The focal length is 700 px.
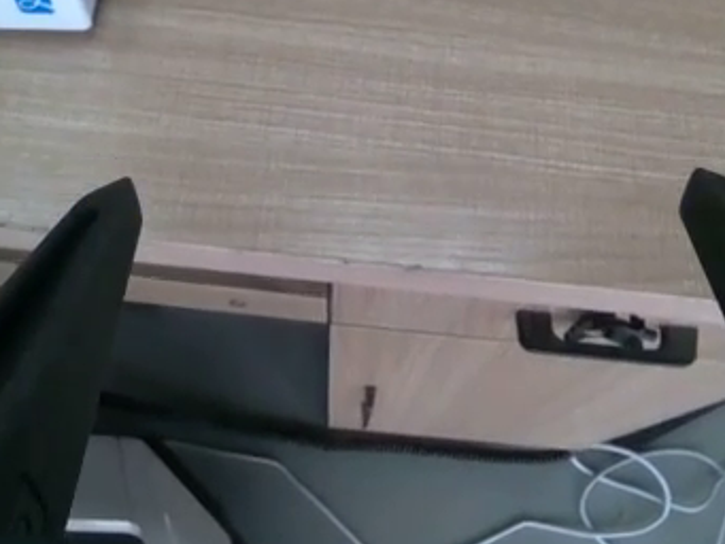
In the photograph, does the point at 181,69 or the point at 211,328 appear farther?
the point at 211,328

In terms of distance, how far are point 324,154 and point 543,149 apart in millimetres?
113

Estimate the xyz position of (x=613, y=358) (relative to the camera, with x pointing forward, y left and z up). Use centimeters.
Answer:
(41.0, -14.6, -5.0)

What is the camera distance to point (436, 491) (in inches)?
39.48

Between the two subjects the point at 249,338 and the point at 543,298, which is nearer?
the point at 543,298

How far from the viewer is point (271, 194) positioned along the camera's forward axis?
1.104ft

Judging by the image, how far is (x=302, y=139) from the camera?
0.35m

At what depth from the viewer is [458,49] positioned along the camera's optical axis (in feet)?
1.24

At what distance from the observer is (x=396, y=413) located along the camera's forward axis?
2.492 feet

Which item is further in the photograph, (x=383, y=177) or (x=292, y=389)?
(x=292, y=389)

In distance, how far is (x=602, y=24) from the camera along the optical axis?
1.284ft

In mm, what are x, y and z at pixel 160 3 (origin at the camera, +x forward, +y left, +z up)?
(373, 111, 148)

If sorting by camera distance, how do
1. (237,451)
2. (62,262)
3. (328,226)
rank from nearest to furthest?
1. (62,262)
2. (328,226)
3. (237,451)

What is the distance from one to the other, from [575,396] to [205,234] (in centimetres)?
41.1

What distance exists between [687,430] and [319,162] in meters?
0.91

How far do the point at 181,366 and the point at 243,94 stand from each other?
0.76 metres

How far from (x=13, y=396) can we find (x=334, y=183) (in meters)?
0.27

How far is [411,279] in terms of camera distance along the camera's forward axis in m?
0.34

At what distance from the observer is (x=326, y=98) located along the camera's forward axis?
14.11 inches

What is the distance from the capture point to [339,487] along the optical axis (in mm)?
999

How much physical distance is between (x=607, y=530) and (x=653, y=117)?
0.79m

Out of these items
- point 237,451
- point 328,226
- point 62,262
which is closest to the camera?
point 62,262

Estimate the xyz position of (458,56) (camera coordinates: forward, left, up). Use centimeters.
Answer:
(37.5, -5.2, 11.8)
